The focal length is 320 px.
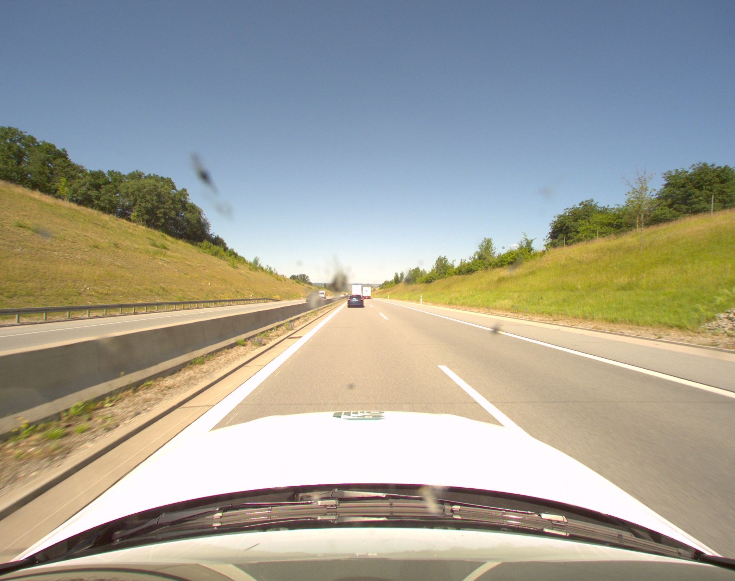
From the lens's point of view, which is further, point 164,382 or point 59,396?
point 164,382

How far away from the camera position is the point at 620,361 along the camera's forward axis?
694cm

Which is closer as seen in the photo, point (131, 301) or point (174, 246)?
point (131, 301)

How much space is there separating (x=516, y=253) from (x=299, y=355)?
3882 cm

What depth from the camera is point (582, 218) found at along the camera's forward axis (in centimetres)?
5686

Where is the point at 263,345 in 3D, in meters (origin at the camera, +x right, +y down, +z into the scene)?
(-3.11, 1.62, 9.24)

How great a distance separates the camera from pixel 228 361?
6991 millimetres

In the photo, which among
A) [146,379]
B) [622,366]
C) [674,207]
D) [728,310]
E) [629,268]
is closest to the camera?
[146,379]

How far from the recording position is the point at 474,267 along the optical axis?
52.0 metres

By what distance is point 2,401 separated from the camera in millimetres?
3048

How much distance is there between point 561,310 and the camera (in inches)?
695

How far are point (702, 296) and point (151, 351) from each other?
58.5 ft

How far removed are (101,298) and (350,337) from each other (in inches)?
948

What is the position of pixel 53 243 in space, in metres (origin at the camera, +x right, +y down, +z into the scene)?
(-31.44, -4.61, 30.22)

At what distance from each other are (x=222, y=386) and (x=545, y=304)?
20229 mm

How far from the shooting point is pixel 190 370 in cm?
609

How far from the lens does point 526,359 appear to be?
23.6 feet

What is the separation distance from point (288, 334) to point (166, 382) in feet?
21.1

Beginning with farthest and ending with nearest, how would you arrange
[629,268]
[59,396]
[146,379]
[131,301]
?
[131,301] > [629,268] > [146,379] > [59,396]

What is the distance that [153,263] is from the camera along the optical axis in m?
43.4

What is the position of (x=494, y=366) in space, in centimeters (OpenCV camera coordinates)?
(257, 153, 653)

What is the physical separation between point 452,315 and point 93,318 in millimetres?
22961
